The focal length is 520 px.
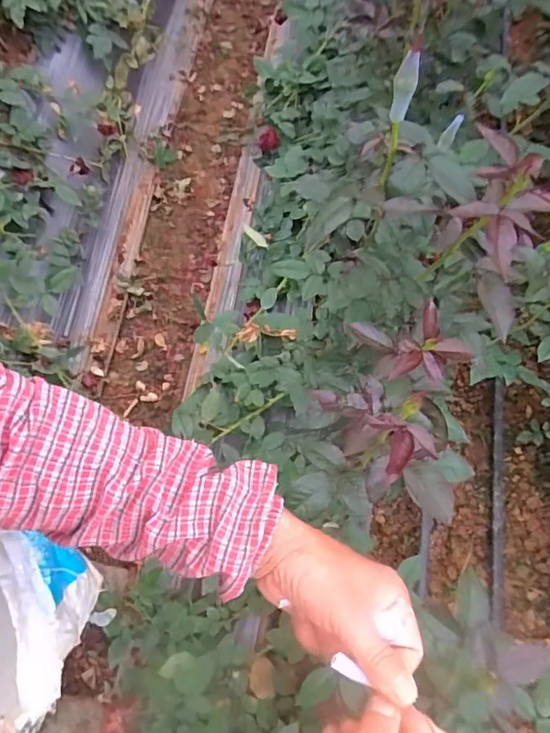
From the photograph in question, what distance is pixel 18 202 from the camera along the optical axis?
1158mm

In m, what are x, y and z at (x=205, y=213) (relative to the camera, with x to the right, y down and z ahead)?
(-0.201, -0.441, 1.509)

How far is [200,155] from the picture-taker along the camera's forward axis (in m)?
1.567

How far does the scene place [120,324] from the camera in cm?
138.5

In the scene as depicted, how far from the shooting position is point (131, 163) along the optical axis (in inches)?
59.30

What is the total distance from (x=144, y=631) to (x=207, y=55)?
62.75 inches

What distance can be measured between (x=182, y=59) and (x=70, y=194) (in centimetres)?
65.2

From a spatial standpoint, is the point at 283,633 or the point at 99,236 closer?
the point at 283,633

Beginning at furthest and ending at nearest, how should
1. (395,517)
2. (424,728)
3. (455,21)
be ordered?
1. (395,517)
2. (455,21)
3. (424,728)

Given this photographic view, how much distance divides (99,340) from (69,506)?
1.072 m

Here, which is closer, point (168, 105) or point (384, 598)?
point (384, 598)

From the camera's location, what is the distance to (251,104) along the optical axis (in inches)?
57.99

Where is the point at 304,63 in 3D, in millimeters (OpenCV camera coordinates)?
(71, -721, 1245)

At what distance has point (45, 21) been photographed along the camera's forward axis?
1311mm

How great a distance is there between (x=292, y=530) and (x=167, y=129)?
4.967ft

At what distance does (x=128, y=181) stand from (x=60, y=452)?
4.360ft

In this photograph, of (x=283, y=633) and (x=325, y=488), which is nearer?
(x=325, y=488)

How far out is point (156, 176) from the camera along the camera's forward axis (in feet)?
4.945

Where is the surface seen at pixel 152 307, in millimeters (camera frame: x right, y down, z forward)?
(-327, -158, 1401)

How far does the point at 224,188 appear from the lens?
1.516m

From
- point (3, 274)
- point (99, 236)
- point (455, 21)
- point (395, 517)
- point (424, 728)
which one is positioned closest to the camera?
point (424, 728)

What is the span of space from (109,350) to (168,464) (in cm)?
105.8

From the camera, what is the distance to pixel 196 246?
1455 millimetres
